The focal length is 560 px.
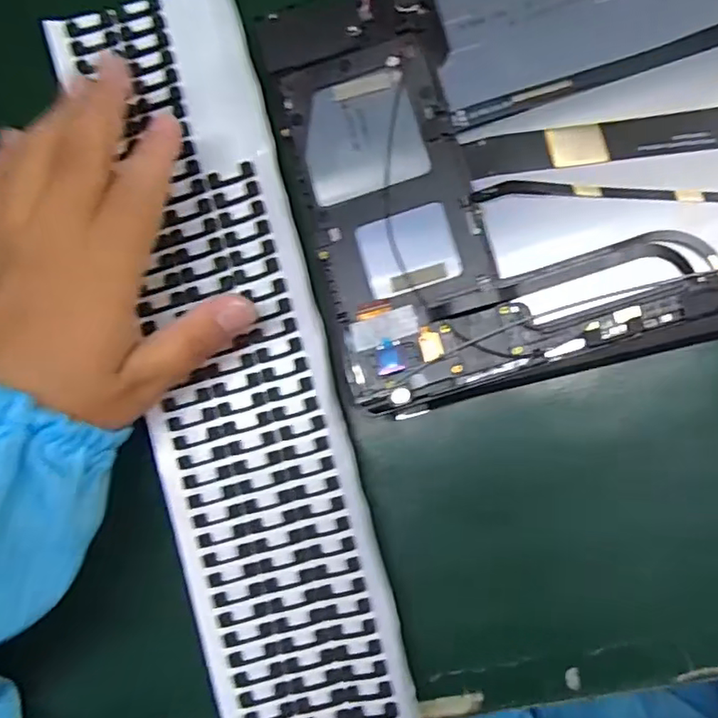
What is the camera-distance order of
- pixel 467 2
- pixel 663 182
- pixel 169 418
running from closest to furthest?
1. pixel 663 182
2. pixel 467 2
3. pixel 169 418

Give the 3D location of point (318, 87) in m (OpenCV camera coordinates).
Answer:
(-0.012, -0.096, 0.213)

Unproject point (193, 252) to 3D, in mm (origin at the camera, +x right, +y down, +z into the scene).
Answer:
(-64, -41, 240)

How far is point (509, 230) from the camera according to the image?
0.636ft

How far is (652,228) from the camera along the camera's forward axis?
18.3 cm

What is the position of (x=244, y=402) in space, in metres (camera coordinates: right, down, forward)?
(-0.044, 0.018, 0.231)

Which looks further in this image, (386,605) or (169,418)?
(169,418)

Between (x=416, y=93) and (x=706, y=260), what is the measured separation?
11.6cm

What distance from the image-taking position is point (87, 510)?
0.666 feet

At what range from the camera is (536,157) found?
0.639 feet

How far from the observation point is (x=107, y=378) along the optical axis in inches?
7.68

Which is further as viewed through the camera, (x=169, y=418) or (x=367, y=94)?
(x=169, y=418)

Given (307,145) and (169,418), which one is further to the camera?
(169,418)

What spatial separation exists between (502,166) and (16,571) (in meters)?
0.20

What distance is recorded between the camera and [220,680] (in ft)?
0.72

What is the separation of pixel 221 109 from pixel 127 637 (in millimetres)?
231

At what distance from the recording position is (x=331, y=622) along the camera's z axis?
21.5cm

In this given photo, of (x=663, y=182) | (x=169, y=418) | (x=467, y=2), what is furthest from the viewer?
(x=169, y=418)

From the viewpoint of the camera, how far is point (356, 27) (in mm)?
210

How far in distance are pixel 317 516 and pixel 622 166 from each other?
169mm

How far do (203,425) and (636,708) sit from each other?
0.22 m

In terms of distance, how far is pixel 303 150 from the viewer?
8.45 inches

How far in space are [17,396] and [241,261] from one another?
0.296ft
